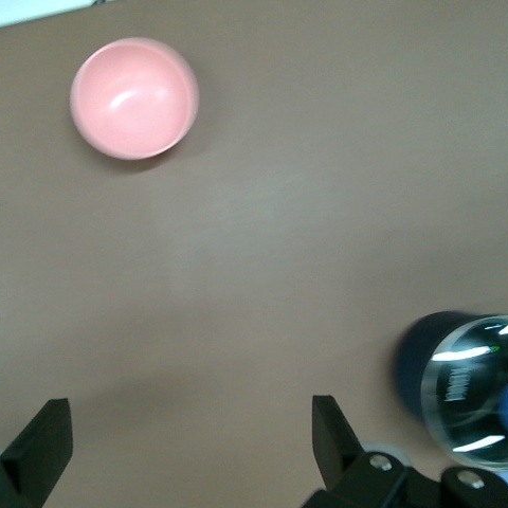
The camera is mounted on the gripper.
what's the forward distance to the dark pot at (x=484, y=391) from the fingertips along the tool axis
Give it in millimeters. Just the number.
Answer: 252
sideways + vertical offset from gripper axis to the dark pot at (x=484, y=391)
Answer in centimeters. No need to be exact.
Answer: 29 to the right / 11 down
